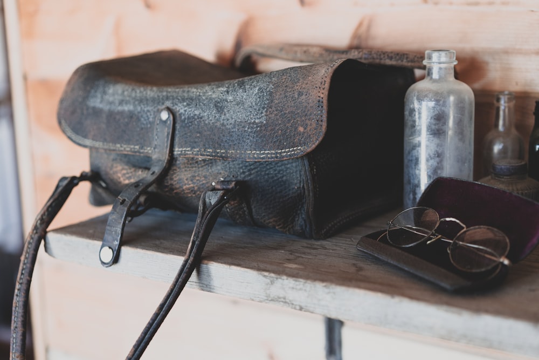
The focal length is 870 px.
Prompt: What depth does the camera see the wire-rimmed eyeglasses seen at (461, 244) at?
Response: roughly 31.4 inches

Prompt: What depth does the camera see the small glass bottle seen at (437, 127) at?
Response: roughly 36.4 inches

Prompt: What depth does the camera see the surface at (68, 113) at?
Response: roughly 41.0 inches

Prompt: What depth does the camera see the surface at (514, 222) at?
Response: roughly 31.5 inches

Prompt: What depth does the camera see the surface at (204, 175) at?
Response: roughly 36.7 inches

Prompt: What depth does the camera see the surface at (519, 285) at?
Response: roughly 30.4 inches

